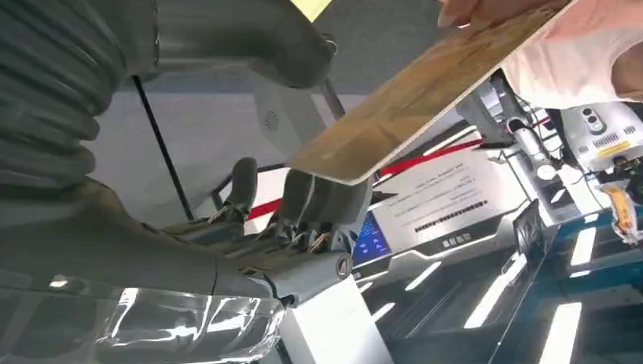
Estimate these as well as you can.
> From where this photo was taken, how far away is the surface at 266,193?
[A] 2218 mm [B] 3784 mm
B
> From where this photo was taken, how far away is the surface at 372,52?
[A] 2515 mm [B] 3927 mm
A
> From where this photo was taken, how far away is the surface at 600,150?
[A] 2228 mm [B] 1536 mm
B
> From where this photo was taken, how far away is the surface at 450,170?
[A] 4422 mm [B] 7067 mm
B
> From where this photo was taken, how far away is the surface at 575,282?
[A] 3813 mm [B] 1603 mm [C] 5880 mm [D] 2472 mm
A
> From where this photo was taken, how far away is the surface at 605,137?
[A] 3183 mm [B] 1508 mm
B
